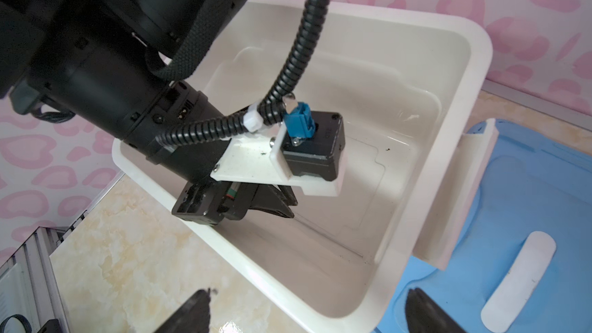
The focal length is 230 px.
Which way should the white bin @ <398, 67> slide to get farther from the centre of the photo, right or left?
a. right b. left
a
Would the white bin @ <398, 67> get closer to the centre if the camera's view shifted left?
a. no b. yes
a
